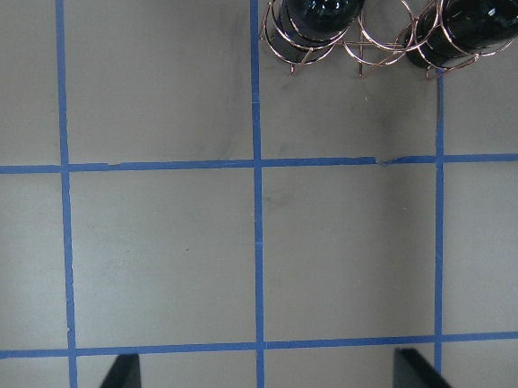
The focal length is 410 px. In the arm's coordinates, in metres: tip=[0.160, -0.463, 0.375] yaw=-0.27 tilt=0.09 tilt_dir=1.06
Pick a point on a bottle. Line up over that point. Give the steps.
Bottle: pixel (479, 19)
Where the gripper would land: (237, 251)
Gap right in the picture ≈ 0.219 m
Gap up in the picture ≈ 0.227 m
Picture right, in the arm's axes = (cos(yaw), sin(yaw)) = (cos(-0.27), sin(-0.27)) = (0.964, -0.267)
Picture up, in the arm's axes = (-sin(yaw), cos(yaw)) = (0.267, 0.964)
Move = gap right × picture right + gap up × picture up = 0.219 × (0.964, -0.267) + 0.227 × (0.267, 0.964) = (0.272, 0.160) m
Goal = tip + move = (0.160, -0.463) + (0.272, 0.160) = (0.432, -0.303) m
Distance to move = √(0.272² + 0.160²) = 0.316 m
Already lined up (within 0.02 m)? 0.316 ≥ 0.02, so no
